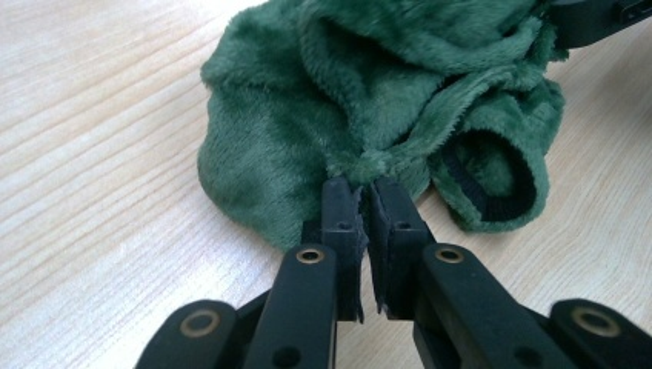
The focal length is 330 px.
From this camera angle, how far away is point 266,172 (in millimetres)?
112

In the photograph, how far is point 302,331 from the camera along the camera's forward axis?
4.9cm

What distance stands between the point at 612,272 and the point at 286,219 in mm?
155

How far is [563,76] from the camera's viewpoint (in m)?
0.197

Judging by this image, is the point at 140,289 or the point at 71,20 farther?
the point at 71,20

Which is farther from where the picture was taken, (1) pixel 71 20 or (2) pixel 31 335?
(1) pixel 71 20

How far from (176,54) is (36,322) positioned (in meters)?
0.132

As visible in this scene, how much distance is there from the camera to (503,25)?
0.418ft

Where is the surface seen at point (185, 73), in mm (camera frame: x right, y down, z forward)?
(-72, -57, 169)

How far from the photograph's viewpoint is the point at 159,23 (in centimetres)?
17.9

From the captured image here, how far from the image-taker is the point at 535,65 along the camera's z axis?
0.458 ft

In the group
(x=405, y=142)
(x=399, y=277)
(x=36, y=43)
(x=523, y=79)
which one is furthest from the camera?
(x=36, y=43)

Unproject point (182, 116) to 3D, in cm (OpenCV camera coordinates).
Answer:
(-6.9, -3.3, 15.9)

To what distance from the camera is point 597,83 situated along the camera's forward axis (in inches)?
7.81

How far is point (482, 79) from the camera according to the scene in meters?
0.122

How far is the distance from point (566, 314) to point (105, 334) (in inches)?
5.62

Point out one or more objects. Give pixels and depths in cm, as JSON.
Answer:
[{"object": "green plush garment", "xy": [362, 93], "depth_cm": 12.2}]

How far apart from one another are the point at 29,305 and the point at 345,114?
136 mm
